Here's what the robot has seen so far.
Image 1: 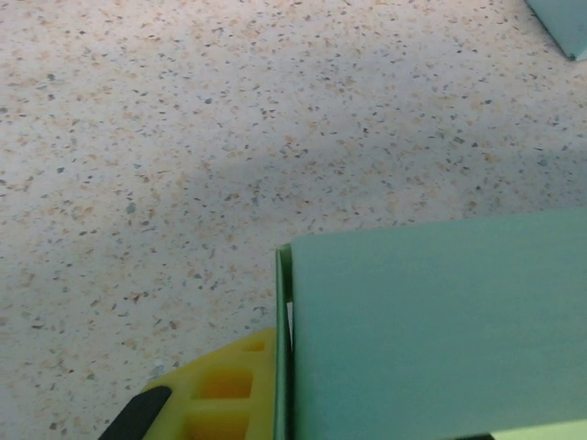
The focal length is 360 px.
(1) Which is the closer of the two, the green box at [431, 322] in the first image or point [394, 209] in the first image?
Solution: It's the green box at [431, 322] in the first image.
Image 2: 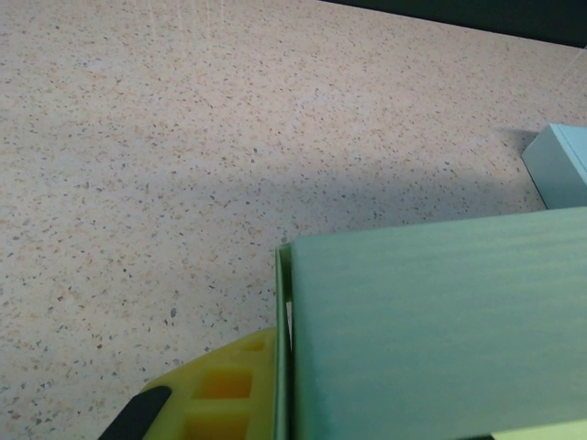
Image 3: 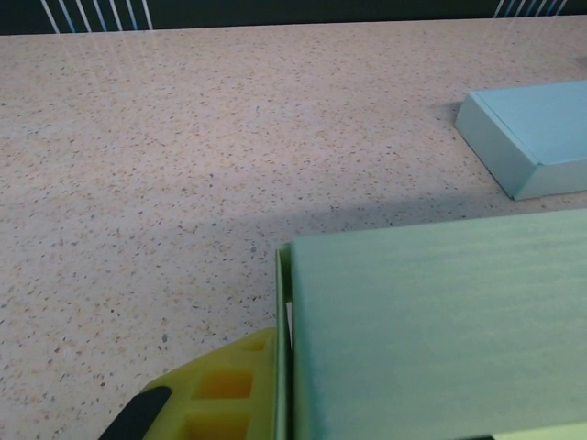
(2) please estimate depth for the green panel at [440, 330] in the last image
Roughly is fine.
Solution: 5 centimeters.
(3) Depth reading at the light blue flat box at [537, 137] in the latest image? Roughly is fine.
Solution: I'd say 30 centimeters.
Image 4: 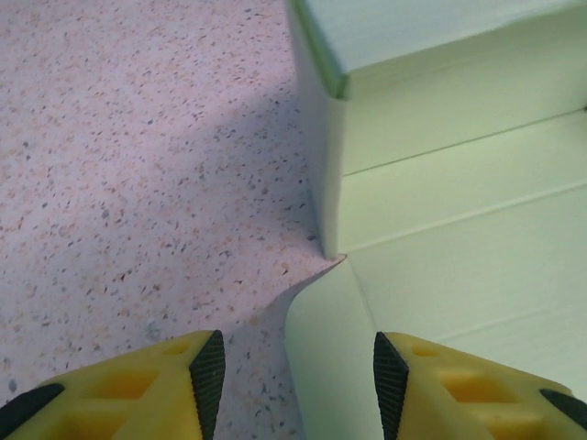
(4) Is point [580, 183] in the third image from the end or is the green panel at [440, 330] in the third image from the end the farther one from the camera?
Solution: Point [580, 183] in the third image from the end, it's more distant.
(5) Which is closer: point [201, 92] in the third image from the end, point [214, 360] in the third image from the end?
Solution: The closer one is point [214, 360] in the third image from the end.
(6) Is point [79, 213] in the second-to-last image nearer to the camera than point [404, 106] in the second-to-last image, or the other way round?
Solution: Point [79, 213] in the second-to-last image, I think.
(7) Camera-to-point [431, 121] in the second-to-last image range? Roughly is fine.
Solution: Point [431, 121] in the second-to-last image sits about 37 centimeters away.
